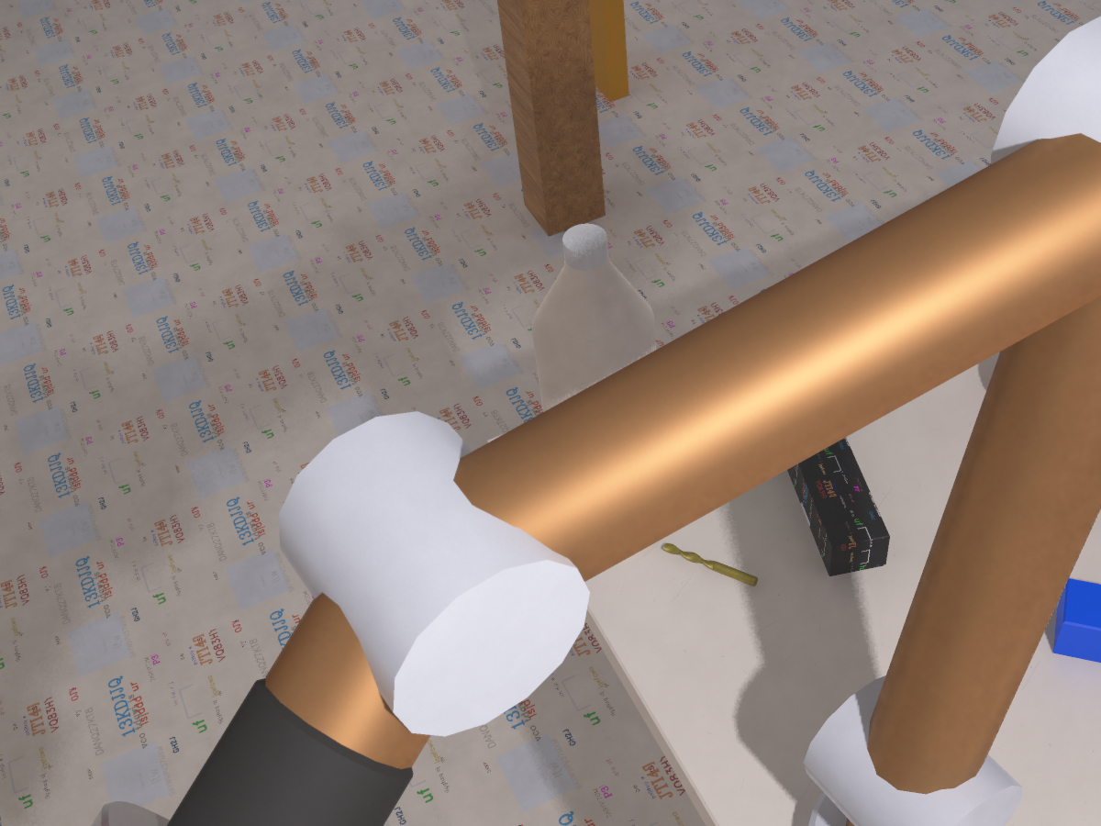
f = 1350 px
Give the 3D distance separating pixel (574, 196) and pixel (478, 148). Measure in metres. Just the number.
0.34

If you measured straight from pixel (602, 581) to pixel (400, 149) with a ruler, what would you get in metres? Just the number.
1.83

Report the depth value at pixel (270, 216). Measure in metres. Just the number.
2.65

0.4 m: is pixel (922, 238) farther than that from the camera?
Yep.

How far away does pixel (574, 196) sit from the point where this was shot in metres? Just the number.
2.49

